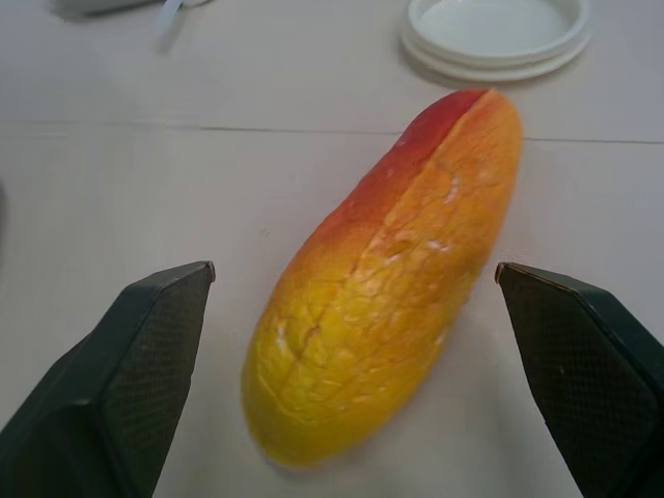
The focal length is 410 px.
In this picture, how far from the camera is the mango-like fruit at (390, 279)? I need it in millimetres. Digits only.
90
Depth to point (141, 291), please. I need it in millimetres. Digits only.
72
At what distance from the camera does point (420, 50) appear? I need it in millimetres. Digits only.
192
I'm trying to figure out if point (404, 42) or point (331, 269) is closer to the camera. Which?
point (331, 269)
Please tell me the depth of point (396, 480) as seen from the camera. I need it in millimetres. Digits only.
94
